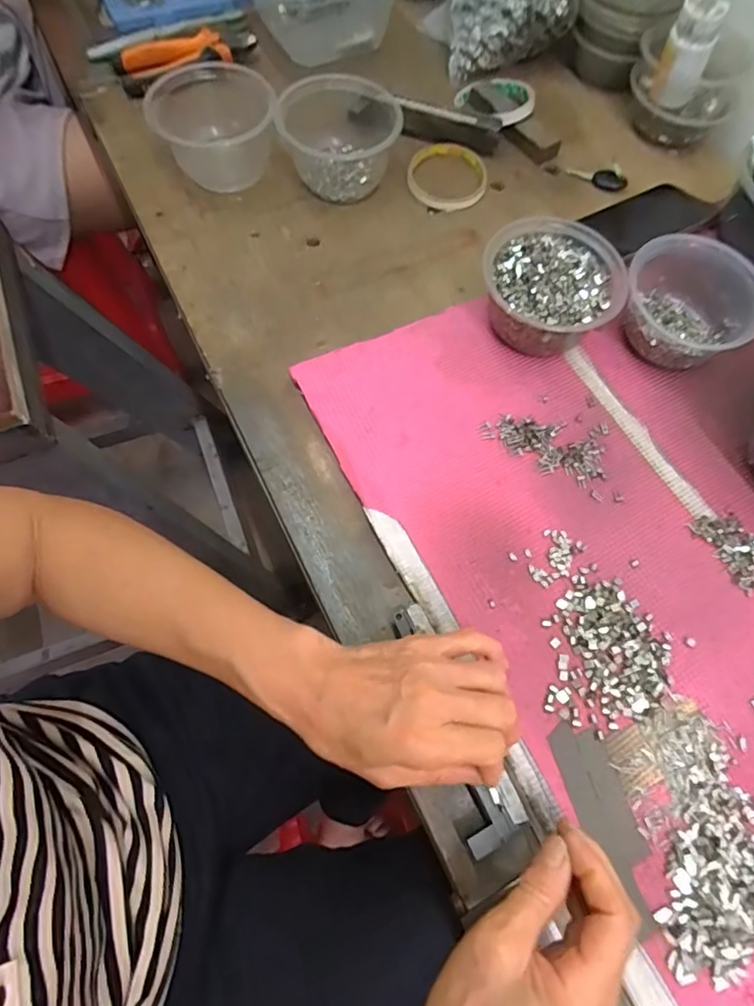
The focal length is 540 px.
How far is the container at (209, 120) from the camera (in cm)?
52.2
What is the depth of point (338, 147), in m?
0.50
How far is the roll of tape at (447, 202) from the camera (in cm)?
56.4
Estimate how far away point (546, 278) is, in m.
0.44
